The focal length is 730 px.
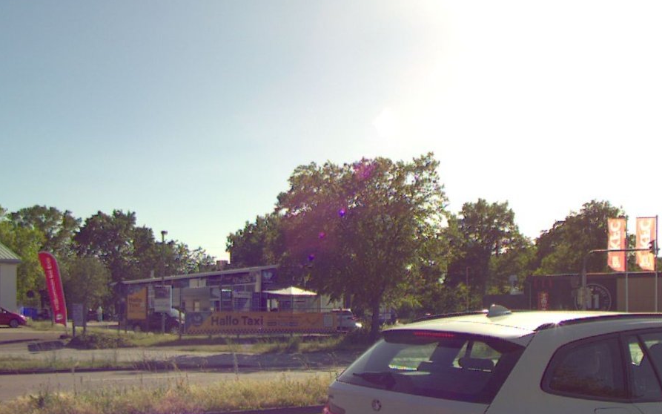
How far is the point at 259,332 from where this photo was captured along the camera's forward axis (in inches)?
1358

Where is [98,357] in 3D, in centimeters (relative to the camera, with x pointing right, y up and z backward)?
(-696, -429, -2103)

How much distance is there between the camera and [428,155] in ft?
112

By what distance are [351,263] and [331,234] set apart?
272 centimetres

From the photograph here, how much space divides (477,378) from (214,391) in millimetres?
6665

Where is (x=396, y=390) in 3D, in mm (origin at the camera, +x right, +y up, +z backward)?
(330, -895, -3672)

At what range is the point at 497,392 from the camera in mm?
3418

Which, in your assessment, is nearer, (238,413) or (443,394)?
(443,394)

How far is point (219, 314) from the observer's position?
112ft

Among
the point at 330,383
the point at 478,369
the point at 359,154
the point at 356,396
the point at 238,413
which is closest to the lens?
the point at 478,369

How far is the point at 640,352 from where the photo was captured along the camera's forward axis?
4038 millimetres

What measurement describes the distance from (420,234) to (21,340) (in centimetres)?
1778

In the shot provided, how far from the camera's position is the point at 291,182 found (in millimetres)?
34035

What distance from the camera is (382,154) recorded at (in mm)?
33139

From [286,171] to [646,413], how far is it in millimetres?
31811

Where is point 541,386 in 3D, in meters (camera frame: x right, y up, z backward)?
(1.04, -0.85, -3.61)

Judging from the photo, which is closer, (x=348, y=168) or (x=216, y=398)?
(x=216, y=398)

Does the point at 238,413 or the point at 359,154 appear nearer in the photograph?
the point at 238,413

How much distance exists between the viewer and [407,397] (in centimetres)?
359

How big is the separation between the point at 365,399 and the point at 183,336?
2918 centimetres

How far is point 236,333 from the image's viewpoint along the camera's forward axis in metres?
33.6

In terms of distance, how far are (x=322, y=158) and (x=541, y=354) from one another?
31.2 metres

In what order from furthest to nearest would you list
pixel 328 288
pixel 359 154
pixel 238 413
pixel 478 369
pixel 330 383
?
pixel 359 154 > pixel 328 288 > pixel 238 413 > pixel 330 383 > pixel 478 369
